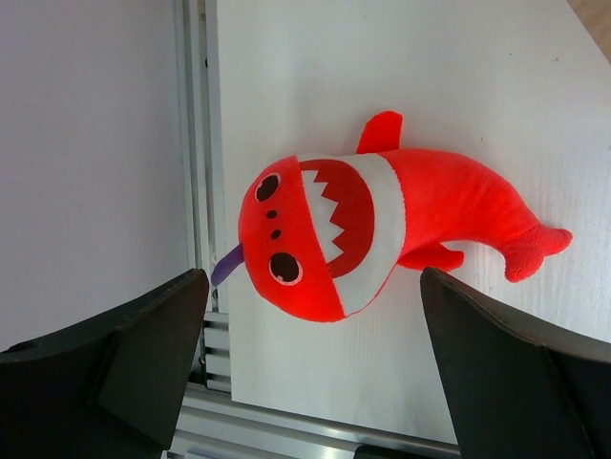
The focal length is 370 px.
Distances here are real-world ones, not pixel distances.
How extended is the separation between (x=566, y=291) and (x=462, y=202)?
0.11 m

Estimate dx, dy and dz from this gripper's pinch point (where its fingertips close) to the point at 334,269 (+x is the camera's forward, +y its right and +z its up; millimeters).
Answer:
(80, 14, -5)

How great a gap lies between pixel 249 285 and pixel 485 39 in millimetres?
278

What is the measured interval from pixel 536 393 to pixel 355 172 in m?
0.18

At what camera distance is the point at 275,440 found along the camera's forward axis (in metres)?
0.36

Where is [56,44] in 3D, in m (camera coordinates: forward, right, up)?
(0.274, -0.189, 0.138)

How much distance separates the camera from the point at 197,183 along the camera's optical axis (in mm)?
386

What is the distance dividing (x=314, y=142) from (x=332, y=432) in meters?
0.26

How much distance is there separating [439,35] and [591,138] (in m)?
0.13

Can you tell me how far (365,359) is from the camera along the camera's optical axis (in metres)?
0.33

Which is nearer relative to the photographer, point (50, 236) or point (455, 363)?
point (455, 363)

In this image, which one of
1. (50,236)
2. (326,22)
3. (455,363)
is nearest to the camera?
(455,363)

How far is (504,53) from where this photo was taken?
263mm

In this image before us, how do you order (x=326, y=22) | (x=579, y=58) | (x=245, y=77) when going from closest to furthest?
1. (x=579, y=58)
2. (x=326, y=22)
3. (x=245, y=77)

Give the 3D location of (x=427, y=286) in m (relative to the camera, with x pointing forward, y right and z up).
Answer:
(0.141, 0.044, -0.021)

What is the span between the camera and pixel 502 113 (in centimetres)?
26.8

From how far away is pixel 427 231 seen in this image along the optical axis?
244 millimetres

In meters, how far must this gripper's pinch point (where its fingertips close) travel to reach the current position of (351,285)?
0.09

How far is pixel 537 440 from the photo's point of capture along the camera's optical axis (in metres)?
0.07

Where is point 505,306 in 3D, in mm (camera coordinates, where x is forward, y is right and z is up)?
(100, 53, -21)

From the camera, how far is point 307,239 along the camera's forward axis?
226 millimetres

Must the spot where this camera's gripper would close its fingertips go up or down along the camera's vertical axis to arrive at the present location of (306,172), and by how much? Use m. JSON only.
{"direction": "up", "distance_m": 0.056}

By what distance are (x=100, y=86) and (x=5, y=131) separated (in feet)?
0.29

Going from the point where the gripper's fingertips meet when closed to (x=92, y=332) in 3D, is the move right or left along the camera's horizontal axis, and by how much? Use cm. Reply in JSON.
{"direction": "left", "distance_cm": 5.1}

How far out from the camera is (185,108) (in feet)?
1.26

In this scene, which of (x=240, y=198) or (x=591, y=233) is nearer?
(x=591, y=233)
